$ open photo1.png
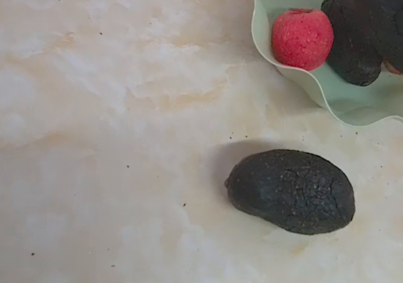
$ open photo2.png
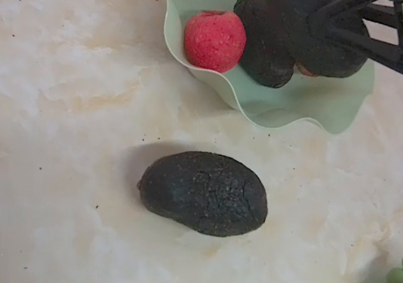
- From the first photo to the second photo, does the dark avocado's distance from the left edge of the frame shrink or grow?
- shrink
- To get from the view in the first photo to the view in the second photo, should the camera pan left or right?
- right
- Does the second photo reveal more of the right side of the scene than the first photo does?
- yes
